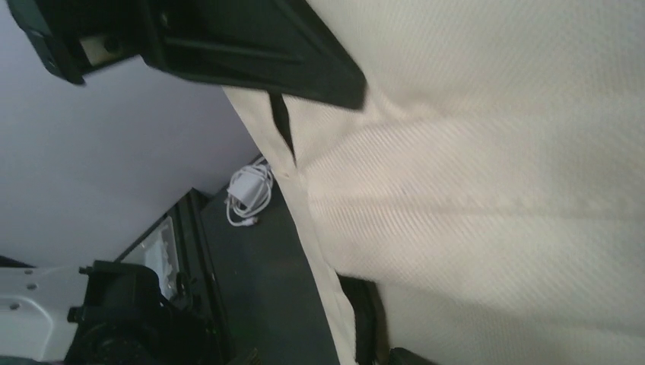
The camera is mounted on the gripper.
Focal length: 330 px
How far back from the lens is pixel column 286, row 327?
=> 0.338 meters
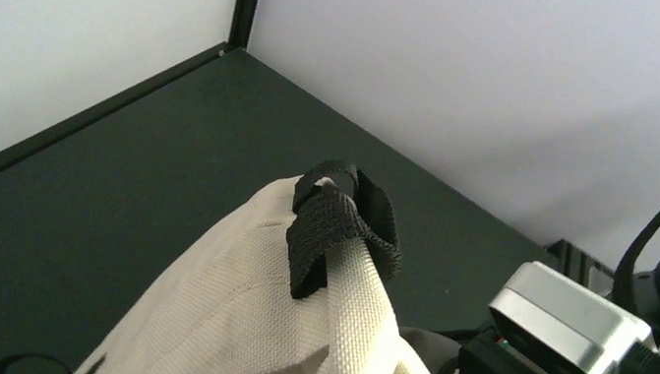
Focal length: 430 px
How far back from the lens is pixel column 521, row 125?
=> 0.665 meters
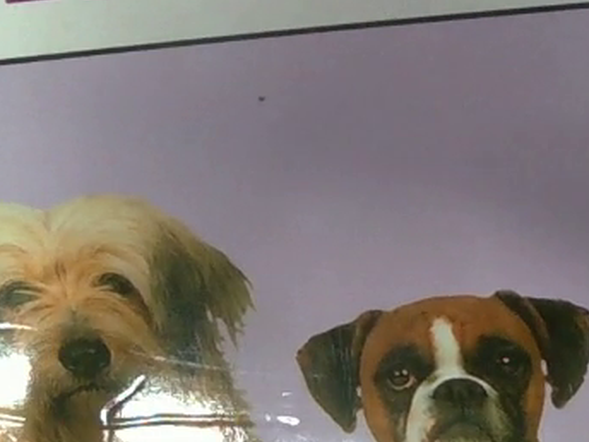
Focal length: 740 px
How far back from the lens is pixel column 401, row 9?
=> 0.082 meters
